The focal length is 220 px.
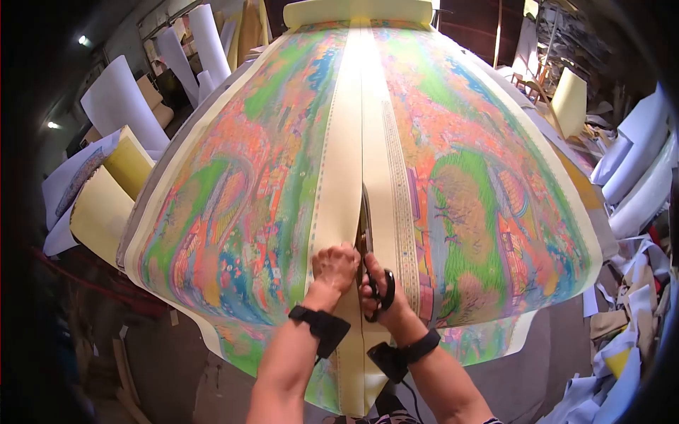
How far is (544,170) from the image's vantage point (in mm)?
507

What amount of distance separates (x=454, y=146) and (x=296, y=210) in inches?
17.65

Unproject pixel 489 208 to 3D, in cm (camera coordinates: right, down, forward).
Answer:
(30.9, -2.0, 43.6)

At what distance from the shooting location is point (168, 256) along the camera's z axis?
0.392 metres

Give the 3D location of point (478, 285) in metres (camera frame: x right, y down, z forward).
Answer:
(0.225, 0.127, 0.343)

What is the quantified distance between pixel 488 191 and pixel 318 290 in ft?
1.467

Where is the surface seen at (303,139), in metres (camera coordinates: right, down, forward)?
(-0.145, -0.215, 0.571)

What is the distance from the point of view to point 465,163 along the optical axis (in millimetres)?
512

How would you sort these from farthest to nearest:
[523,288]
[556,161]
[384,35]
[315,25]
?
[315,25] > [384,35] > [556,161] > [523,288]

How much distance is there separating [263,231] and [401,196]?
0.299m

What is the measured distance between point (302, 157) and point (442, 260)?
40.7 centimetres

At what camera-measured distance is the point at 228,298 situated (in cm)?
35.5

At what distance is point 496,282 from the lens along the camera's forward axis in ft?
1.125

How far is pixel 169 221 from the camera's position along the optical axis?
45.9 cm

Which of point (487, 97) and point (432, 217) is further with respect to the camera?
point (487, 97)

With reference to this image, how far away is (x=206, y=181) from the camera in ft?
1.745

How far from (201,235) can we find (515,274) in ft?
2.316

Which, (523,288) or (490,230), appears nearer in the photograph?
(523,288)

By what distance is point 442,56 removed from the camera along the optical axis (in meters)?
1.038

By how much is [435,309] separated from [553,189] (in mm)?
550

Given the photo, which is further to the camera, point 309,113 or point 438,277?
point 309,113

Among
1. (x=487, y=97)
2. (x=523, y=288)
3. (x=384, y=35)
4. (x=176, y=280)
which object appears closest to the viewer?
(x=523, y=288)

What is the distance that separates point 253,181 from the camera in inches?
20.14
